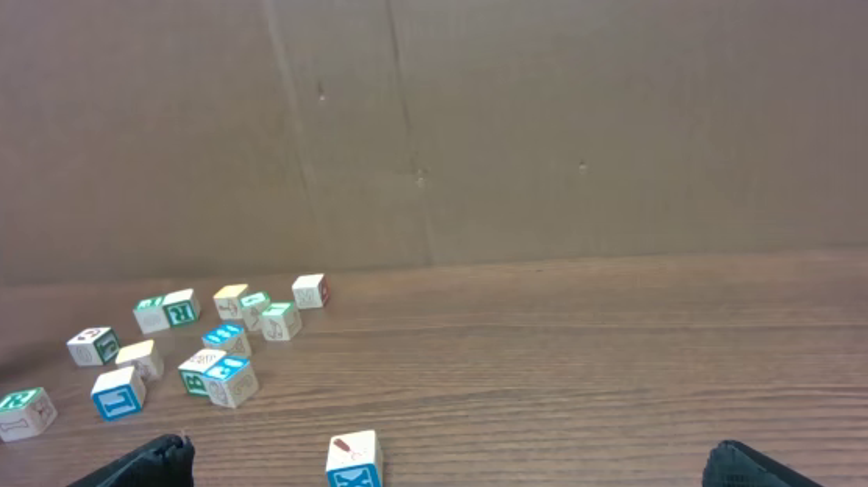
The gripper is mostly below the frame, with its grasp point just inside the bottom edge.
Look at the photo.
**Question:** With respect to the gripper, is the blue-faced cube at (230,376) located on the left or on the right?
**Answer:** left

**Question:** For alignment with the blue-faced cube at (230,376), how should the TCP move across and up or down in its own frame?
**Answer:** 0.197 m left, 0.179 m down

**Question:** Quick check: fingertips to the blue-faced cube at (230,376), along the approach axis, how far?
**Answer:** 0.277 m

